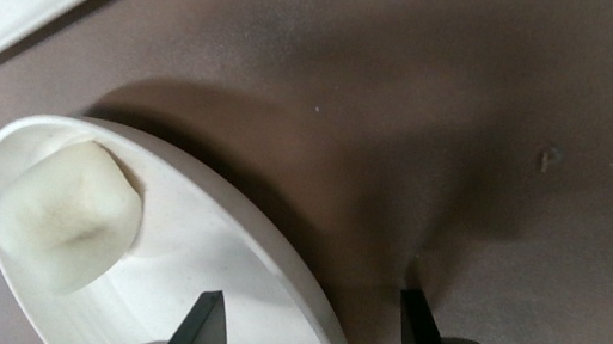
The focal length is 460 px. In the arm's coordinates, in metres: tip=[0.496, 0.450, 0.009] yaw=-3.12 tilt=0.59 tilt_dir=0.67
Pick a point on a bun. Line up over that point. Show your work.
Bun: at (65, 217)
Where the gripper would land: (325, 292)
Gap right in the picture: about -0.104 m
Gap up in the picture: about 0.019 m
Picture right, in the arm's axes = (cos(yaw), sin(yaw)) = (cos(-3.12), sin(-3.12)) = (-1.000, -0.022)
Picture up, in the arm's axes = (-sin(yaw), cos(yaw)) = (0.022, -1.000)
Move = gap right * picture right + gap up * picture up = -0.104 * (-1.000, -0.022) + 0.019 * (0.022, -1.000) = (0.104, -0.017) m
New position = tip + move = (0.496, 0.450) + (0.104, -0.017) = (0.600, 0.433) m
Length of the move = sqrt(0.104^2 + (-0.017)^2) = 0.105 m
Already lined up (within 0.02 m)? 0.105 >= 0.02, so no
